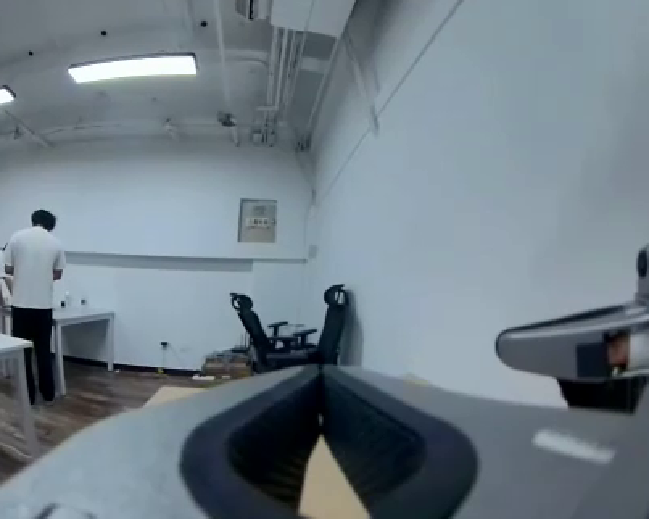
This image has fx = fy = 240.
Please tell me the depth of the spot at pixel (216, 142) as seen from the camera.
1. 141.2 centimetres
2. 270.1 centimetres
2. 270.1 centimetres
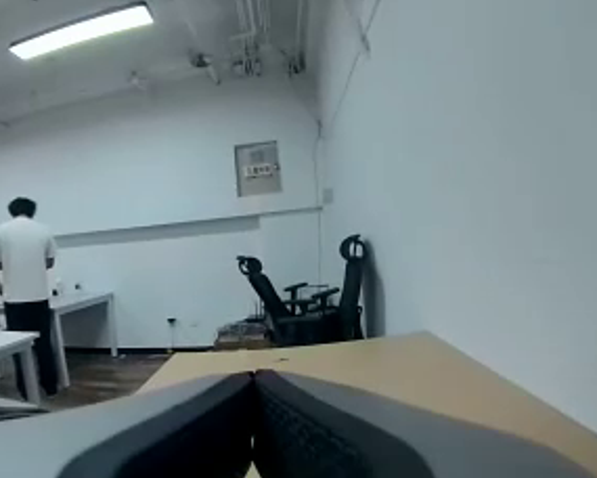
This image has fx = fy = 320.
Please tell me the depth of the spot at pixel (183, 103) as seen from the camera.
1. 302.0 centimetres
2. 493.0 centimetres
1. 302.0 centimetres
